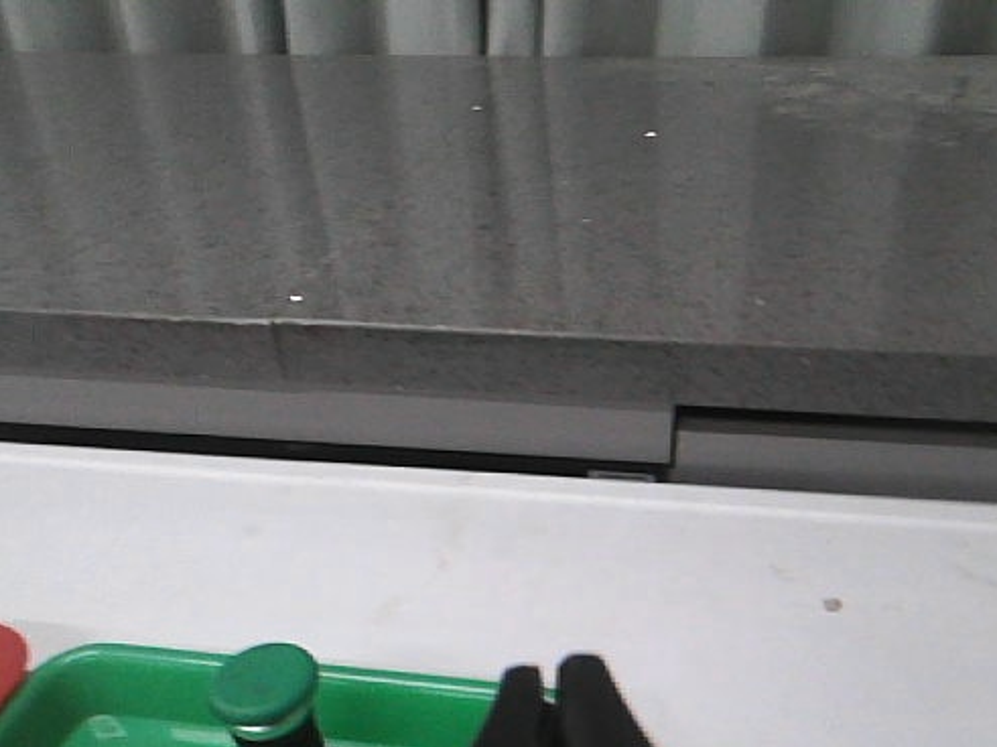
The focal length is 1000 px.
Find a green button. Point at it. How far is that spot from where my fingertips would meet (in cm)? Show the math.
Where the fingertips would meet: at (570, 737), depth ≈ 11.7 cm
Green button: at (262, 689), depth ≈ 35.1 cm
Forward = object depth - fingertip depth = 35.1 - 11.7 = 23.4 cm
Right of the fingertips ≈ -10.1 cm
Down from the fingertips ≈ 4.7 cm
Distance = sqrt(forward^2 + right^2 + down^2) = sqrt(23.4^2 + (-10.1)^2 + 4.7^2) = 25.9 cm
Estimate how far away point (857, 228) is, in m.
0.620
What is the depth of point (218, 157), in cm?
77.1
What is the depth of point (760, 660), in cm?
46.0
